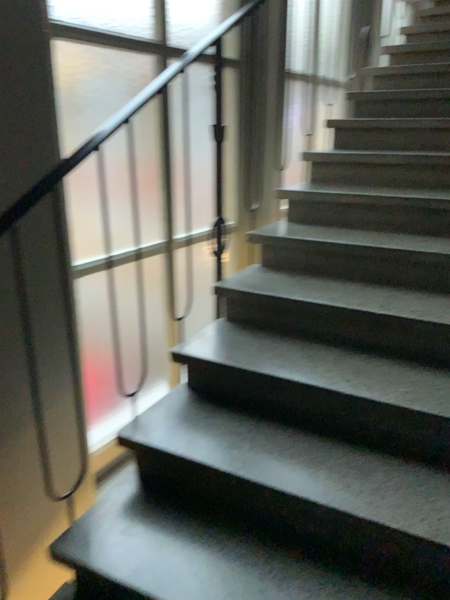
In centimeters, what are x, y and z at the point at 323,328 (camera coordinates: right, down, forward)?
(36, 13, 181)

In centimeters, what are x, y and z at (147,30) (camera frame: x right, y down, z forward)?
(-34, -116, 220)

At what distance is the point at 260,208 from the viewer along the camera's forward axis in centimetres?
269

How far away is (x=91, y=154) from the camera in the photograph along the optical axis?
2002 millimetres

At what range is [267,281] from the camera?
2.05 meters

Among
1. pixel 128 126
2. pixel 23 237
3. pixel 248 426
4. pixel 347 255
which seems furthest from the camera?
pixel 128 126

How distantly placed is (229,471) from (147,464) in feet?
0.90

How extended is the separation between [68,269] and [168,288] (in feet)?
2.47

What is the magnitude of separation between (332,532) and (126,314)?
4.90 feet

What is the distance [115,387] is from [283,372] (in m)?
1.17

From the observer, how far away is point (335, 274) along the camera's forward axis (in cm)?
206

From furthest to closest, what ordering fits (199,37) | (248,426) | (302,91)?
(302,91)
(199,37)
(248,426)

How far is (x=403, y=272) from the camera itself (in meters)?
1.93

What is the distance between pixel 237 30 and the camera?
255 centimetres

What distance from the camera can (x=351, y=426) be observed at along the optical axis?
4.99 feet

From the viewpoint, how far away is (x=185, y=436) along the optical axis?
60.8 inches

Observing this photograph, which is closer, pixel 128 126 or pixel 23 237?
pixel 23 237

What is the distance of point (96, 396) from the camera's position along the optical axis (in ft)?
7.87

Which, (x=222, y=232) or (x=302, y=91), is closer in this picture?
(x=222, y=232)

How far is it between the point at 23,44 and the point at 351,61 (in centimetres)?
248

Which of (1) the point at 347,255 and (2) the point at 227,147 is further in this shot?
(2) the point at 227,147

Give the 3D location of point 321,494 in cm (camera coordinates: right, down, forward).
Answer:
(25, 52, 130)

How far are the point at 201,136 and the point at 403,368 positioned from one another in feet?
5.47
